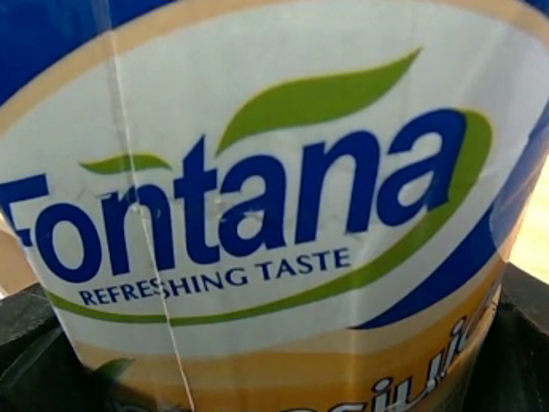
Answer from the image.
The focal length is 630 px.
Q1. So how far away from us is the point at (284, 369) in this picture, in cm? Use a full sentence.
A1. In this image, the depth of the point at (284, 369) is roughly 7.7 cm.

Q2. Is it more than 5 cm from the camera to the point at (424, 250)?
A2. yes

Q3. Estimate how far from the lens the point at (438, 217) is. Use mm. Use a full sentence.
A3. The camera sees the point at (438, 217) at a depth of 64 mm.

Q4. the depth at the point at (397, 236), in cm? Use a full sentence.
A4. The range from the camera to the point at (397, 236) is 6.5 cm.

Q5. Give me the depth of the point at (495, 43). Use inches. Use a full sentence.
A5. The point at (495, 43) lies at roughly 2.1 in from the camera.

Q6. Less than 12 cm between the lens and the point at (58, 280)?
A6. yes

